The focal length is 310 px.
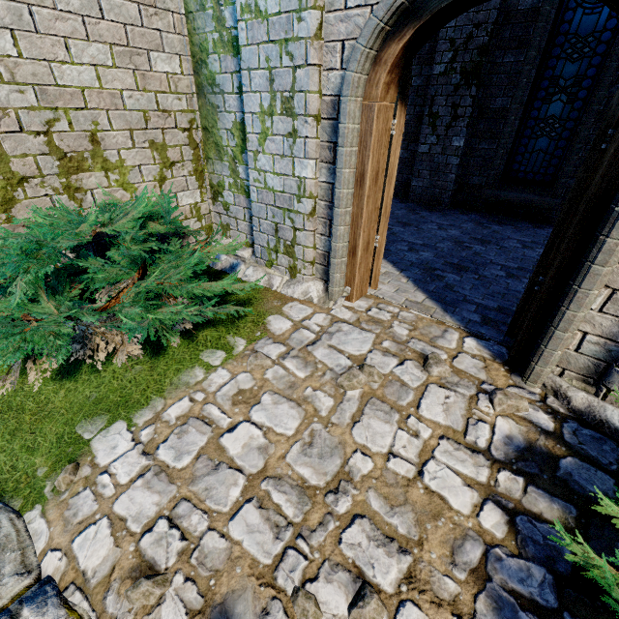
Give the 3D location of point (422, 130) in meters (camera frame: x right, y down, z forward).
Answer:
(2.62, -4.16, 7.18)

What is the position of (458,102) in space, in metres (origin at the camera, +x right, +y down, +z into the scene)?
(3.16, -4.38, 6.54)

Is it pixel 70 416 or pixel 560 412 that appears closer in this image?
pixel 560 412

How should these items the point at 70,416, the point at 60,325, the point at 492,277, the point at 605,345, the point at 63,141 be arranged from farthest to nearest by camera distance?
the point at 492,277, the point at 63,141, the point at 70,416, the point at 605,345, the point at 60,325

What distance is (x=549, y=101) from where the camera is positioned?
621cm

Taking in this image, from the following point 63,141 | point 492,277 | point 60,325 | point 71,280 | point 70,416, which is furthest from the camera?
point 492,277

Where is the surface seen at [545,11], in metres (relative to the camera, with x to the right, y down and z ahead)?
(4.05, -5.11, 5.30)

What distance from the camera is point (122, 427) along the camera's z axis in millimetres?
2529

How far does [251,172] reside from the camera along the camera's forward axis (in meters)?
3.67

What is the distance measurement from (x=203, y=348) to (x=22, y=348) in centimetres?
139

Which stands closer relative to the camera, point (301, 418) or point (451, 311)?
point (301, 418)

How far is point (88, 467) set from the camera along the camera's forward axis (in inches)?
90.0

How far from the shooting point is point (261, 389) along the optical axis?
278cm

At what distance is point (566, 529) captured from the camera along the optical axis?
187 cm

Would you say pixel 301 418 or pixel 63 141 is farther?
pixel 63 141

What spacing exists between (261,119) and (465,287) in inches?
127

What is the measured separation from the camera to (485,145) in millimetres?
6801

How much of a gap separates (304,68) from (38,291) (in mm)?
2901

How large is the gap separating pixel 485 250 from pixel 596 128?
10.6 ft

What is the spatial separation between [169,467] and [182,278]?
1465 mm

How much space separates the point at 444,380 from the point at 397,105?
260cm

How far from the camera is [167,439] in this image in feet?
7.97

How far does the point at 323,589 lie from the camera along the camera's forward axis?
171cm
